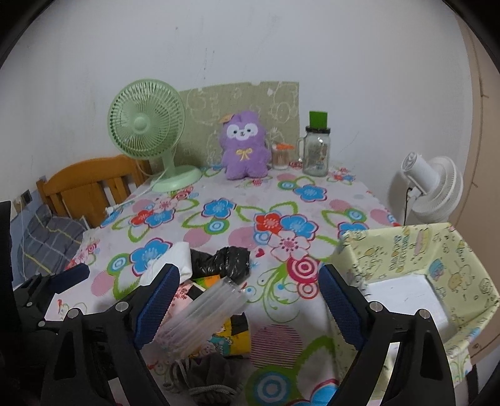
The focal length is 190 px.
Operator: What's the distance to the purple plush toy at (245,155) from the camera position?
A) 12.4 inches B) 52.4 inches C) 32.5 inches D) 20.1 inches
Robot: D
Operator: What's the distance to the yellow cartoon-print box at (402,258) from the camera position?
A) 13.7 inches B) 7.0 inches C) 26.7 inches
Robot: B
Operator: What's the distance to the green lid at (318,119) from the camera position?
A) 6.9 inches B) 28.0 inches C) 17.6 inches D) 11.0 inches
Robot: C
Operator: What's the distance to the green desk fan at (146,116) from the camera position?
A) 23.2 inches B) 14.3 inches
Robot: B
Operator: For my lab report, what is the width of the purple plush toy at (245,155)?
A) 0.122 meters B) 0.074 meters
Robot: A
